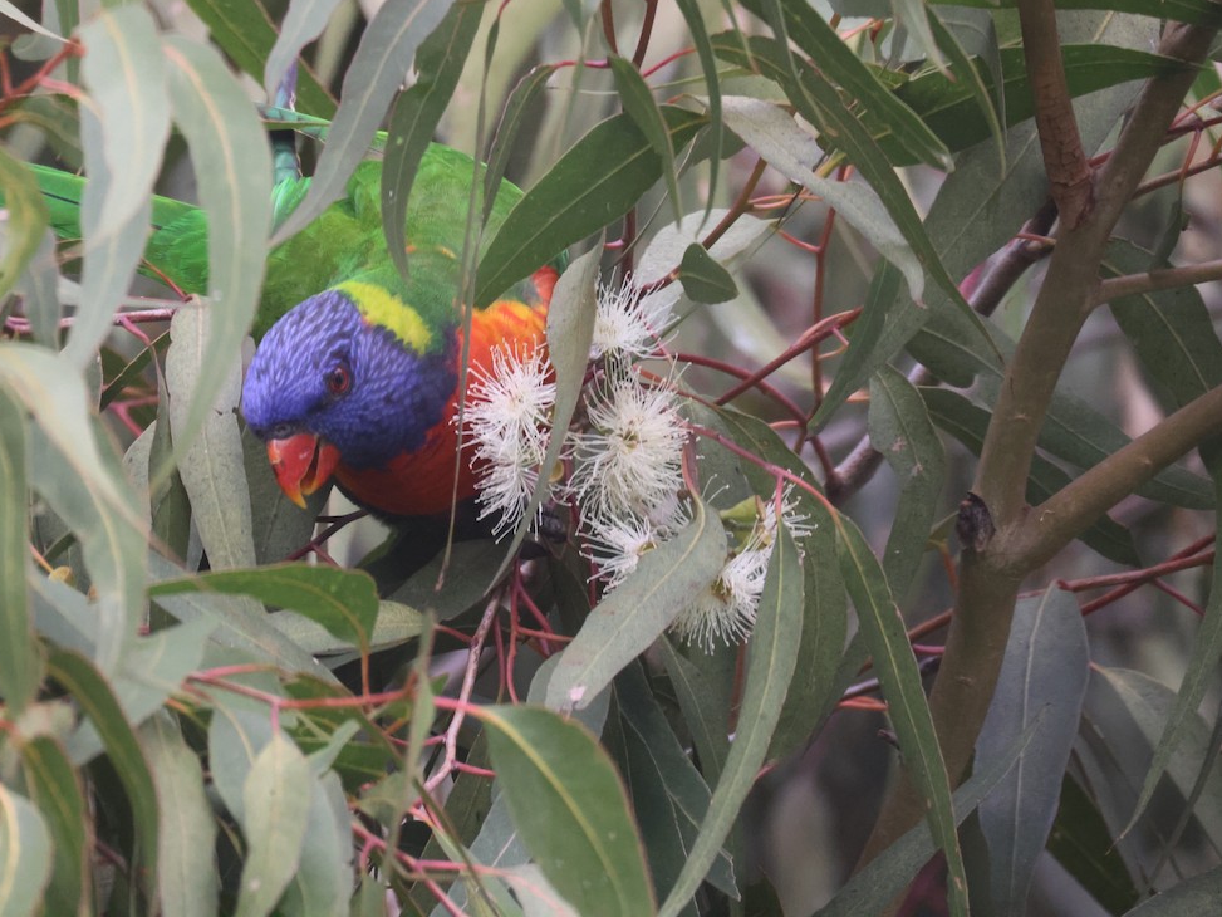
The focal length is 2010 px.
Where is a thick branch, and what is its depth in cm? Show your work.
Position in the image: (1075, 284)
Edge pixels: (985, 496), (1188, 27)
Apparent size = √((1188 - 985)² + (496 - 27)²) = 511 px
Actual size ≈ 15.1 cm
Distance from the camera = focal length · actual size / apparent size = 2010 · 15.1 / 511 = 59.4 cm
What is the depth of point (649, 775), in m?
0.607
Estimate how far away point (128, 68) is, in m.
0.447
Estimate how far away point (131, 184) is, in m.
0.431
